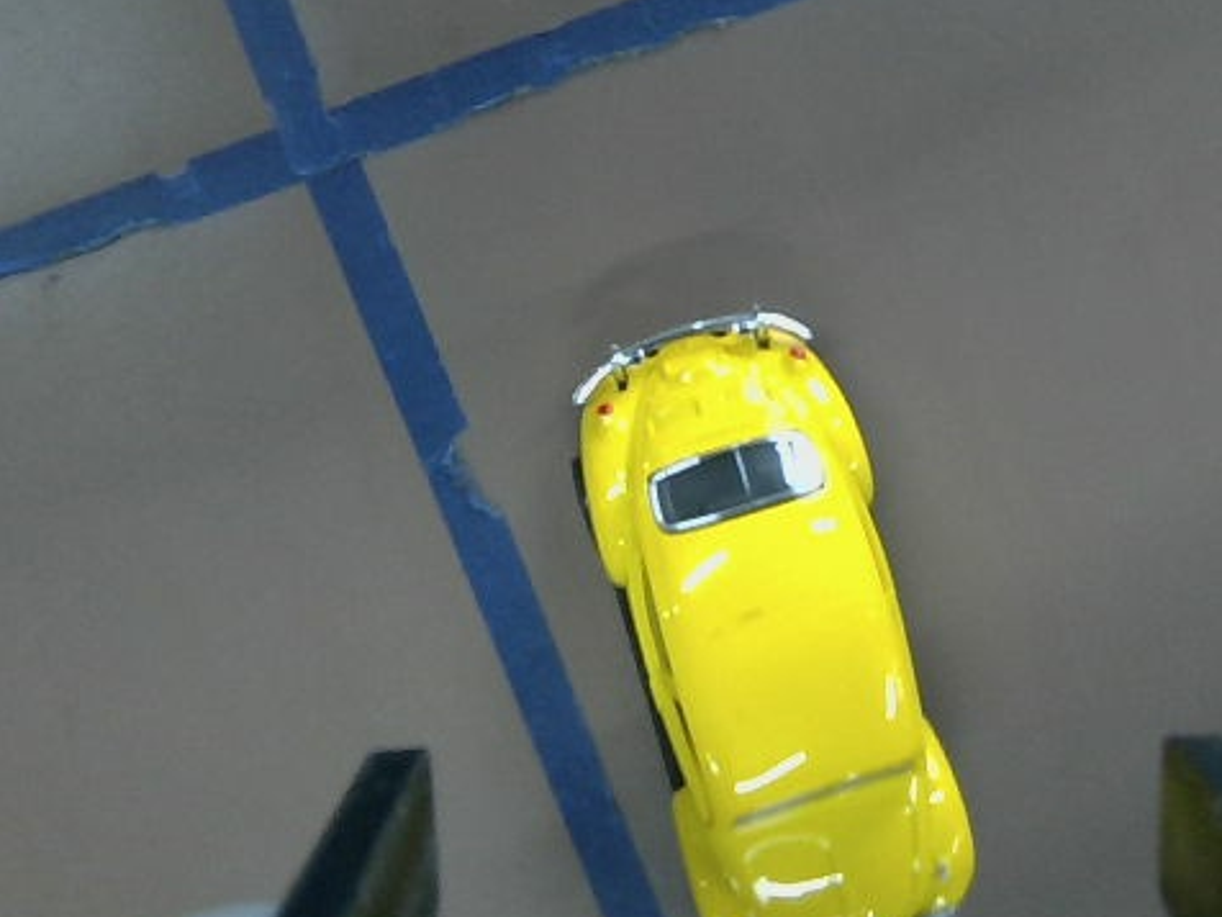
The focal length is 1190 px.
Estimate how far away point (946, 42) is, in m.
0.212
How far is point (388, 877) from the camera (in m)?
0.125
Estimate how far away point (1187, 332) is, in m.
0.218
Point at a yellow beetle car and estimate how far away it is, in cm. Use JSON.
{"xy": [722, 466], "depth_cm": 18.5}
